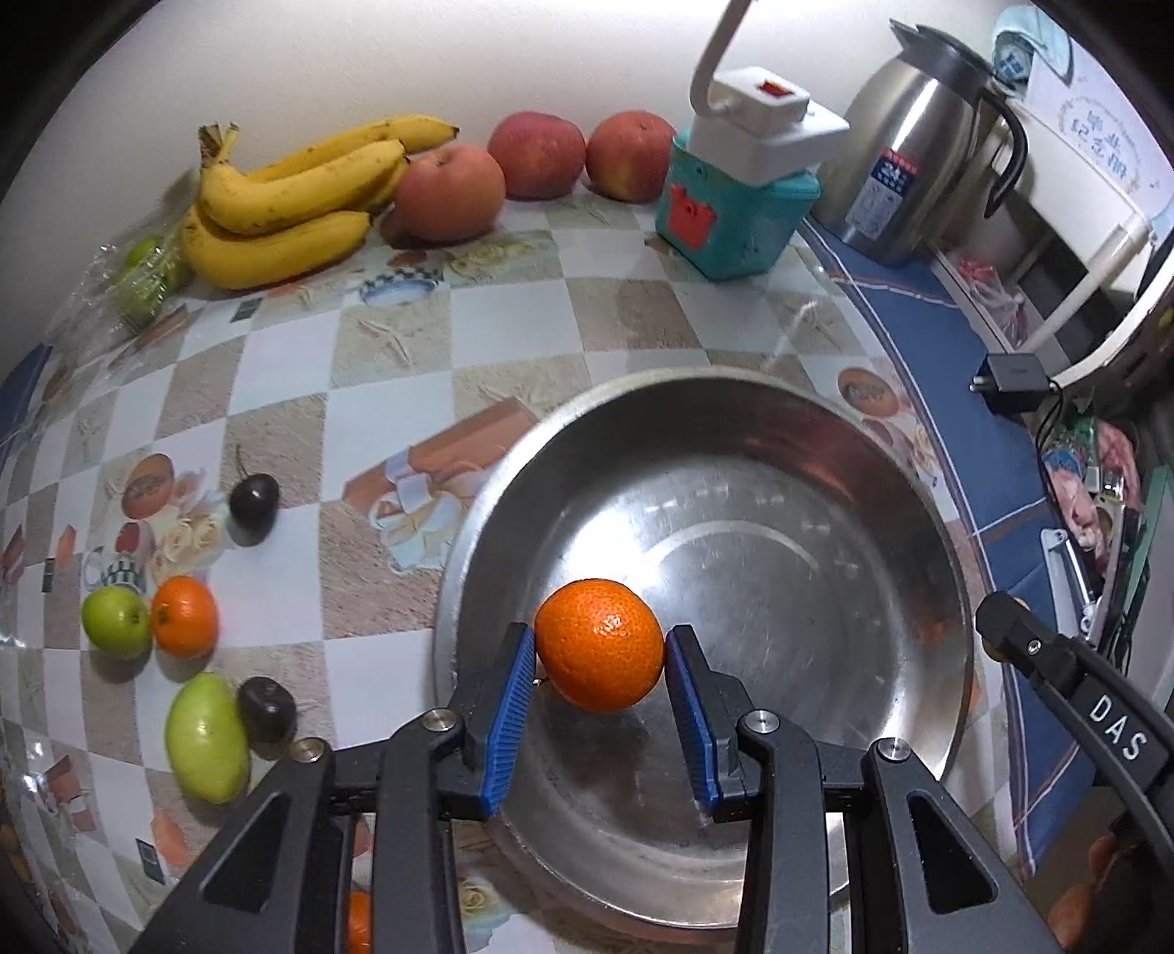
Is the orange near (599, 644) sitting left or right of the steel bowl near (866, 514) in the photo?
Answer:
Left
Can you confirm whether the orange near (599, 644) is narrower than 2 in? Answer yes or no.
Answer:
Yes
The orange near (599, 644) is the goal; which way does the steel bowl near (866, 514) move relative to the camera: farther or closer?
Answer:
Closer
